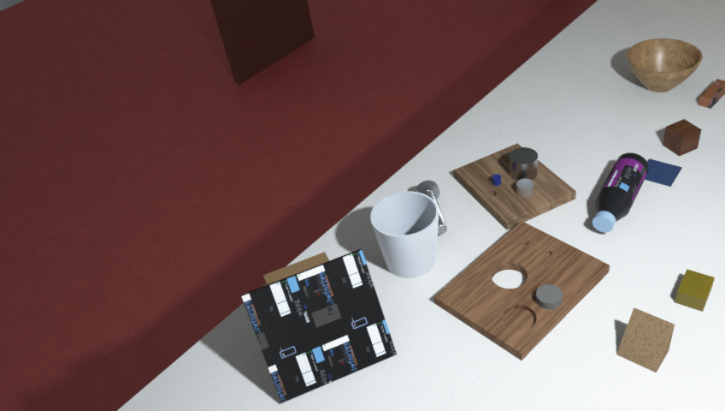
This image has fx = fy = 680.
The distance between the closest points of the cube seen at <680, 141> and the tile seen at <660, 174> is 3 centimetres.
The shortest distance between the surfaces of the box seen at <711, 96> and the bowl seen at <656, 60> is 4 centimetres.
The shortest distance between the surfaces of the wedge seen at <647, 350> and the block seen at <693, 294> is 8 centimetres.
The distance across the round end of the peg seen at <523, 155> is 4 centimetres.
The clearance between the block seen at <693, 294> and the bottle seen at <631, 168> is 12 centimetres.
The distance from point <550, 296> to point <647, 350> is 14 centimetres.
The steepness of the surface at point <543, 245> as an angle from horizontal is 0 degrees.
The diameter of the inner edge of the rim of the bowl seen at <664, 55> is 12 centimetres.
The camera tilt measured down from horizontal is 40 degrees.
